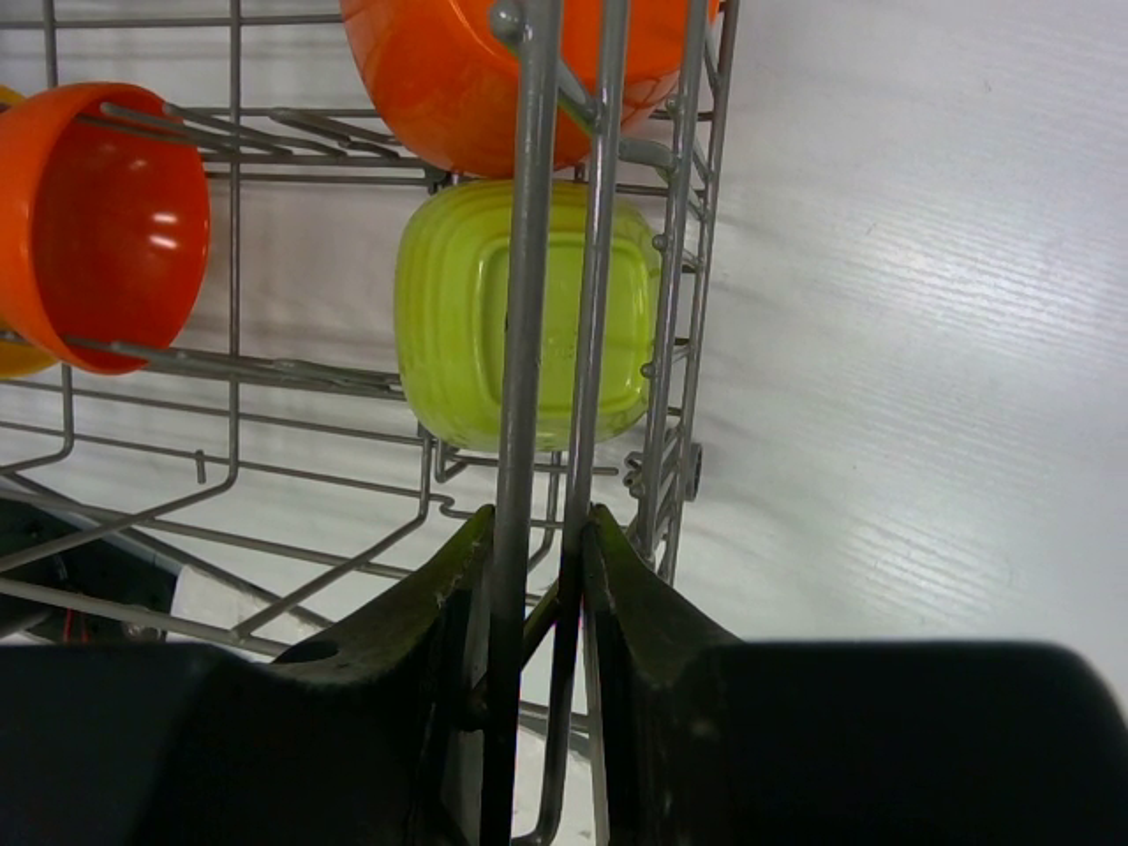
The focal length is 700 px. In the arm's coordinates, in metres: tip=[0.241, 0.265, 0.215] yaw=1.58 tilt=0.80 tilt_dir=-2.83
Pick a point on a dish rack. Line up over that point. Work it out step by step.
Dish rack: at (288, 145)
Going straight down, the gripper lands at: (675, 423)
Gap right in the picture ≈ -0.172 m
Gap up in the picture ≈ 0.131 m
Picture right, in the arm's axes = (cos(yaw), sin(yaw)) = (cos(1.58), sin(1.58)) = (-0.009, 1.000)
Picture up, in the arm's axes = (-sin(yaw), cos(yaw)) = (-1.000, -0.009)
Move = gap right · picture right + gap up · picture up = -0.172 · (-0.009, 1.000) + 0.131 · (-1.000, -0.009) = (-0.129, -0.173) m
New position = tip + move = (0.241, 0.265) + (-0.129, -0.173) = (0.112, 0.092) m
Distance to move = √((-0.129)² + (-0.173)²) = 0.216 m
Lined up before the move (within 0.02 m)? 0.216 ≥ 0.02, so no
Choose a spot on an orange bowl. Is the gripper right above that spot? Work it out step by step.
Orange bowl: at (103, 207)
Going straight down, the gripper lands at: (675, 423)
Gap right in the picture ≈ -0.217 m
Gap up in the picture ≈ 0.096 m
Picture right, in the arm's axes = (cos(yaw), sin(yaw)) = (cos(1.58), sin(1.58)) = (-0.009, 1.000)
Picture up, in the arm's axes = (-sin(yaw), cos(yaw)) = (-1.000, -0.009)
Move = gap right · picture right + gap up · picture up = -0.217 · (-0.009, 1.000) + 0.096 · (-1.000, -0.009) = (-0.094, -0.218) m
New position = tip + move = (0.241, 0.265) + (-0.094, -0.218) = (0.147, 0.047) m
Distance to move = √((-0.094)² + (-0.218)²) = 0.237 m
Lined up (within 0.02 m)? 0.237 ≥ 0.02, so no
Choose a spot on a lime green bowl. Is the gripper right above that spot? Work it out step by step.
Lime green bowl: at (452, 268)
Going straight down, the gripper lands at: (675, 423)
Gap right in the picture ≈ -0.048 m
Gap up in the picture ≈ 0.060 m
Picture right, in the arm's axes = (cos(yaw), sin(yaw)) = (cos(1.58), sin(1.58)) = (-0.009, 1.000)
Picture up, in the arm's axes = (-sin(yaw), cos(yaw)) = (-1.000, -0.009)
Move = gap right · picture right + gap up · picture up = -0.048 · (-0.009, 1.000) + 0.060 · (-1.000, -0.009) = (-0.060, -0.049) m
New position = tip + move = (0.241, 0.265) + (-0.060, -0.049) = (0.181, 0.216) m
Distance to move = √((-0.060)² + (-0.049)²) = 0.077 m
Lined up (within 0.02 m)? 0.077 ≥ 0.02, so no
